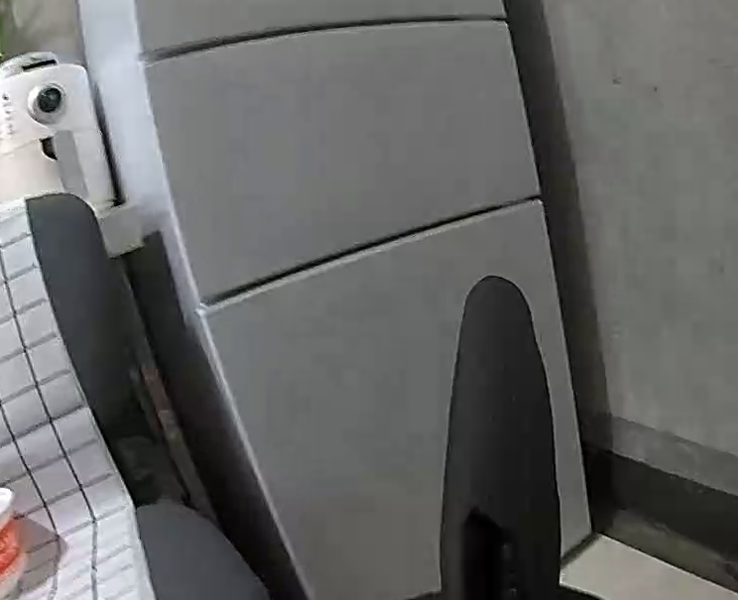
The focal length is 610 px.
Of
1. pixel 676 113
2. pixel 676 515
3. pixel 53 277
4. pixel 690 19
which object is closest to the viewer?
pixel 53 277

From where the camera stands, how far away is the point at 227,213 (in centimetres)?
62.1

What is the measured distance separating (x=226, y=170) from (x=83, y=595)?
0.420 metres

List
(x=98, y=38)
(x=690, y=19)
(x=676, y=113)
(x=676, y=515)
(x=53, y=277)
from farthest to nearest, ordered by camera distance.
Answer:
1. (x=676, y=515)
2. (x=98, y=38)
3. (x=676, y=113)
4. (x=690, y=19)
5. (x=53, y=277)

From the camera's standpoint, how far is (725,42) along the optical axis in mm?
609

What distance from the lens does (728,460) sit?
2.528 feet

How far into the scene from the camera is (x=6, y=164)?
0.783 meters

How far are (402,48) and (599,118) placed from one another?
0.312 meters

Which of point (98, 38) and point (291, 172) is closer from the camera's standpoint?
point (291, 172)

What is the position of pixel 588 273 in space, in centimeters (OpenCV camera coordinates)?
(34.0, -4.8, 91.7)

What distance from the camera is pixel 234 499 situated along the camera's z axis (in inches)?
30.18

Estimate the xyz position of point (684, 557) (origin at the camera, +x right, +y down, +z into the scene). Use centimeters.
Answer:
(51.2, 41.6, 84.0)

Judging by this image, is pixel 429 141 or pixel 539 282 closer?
pixel 429 141

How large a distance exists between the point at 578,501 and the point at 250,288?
0.646 m

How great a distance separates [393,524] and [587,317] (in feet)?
1.518

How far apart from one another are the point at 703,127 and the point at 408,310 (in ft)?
1.458

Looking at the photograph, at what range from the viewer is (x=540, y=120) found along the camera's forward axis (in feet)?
2.986

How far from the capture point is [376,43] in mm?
687

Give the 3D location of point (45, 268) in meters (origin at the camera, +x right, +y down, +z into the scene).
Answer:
(-0.345, -0.046, 0.586)

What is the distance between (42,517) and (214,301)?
294 mm

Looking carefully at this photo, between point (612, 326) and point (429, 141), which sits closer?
point (429, 141)

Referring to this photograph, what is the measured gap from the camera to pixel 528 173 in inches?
32.19

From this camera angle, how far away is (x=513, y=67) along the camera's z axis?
0.792m
